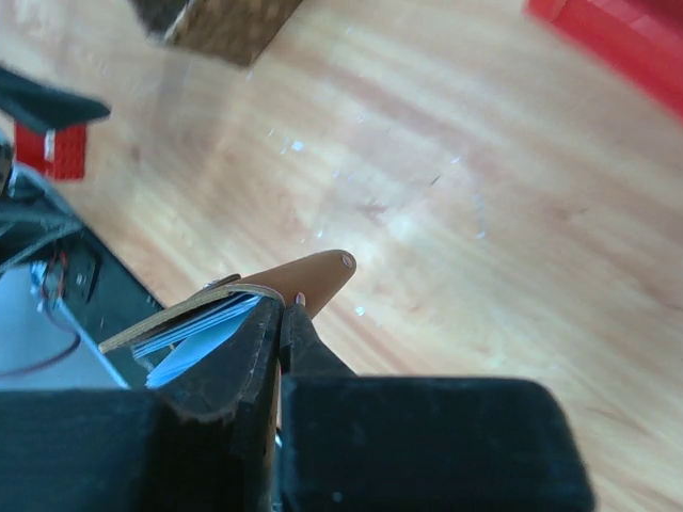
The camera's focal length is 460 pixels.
Tell me the distance between the camera and the spot at pixel <615, 310>. No need to be exact.
24 centimeters.
Please determine whether the spot at pixel <510, 195> is closer to the camera than the spot at pixel <346, 206>.
Yep.
Compute the depth of the spot at pixel <668, 426> in camera coordinates. No need to be exact.
24 centimeters.
At what distance from the camera does the spot at pixel <582, 140> appear? No need to be exact.
24 centimeters.
How far is the spot at pixel <658, 420> away from the spot at pixel <678, 474>? No need to be exact.
3 centimeters.
What's the as-the-crow-flies distance from the spot at pixel <510, 195> to the spot at pixel <346, 206>? No need to be exact.
11 centimeters.
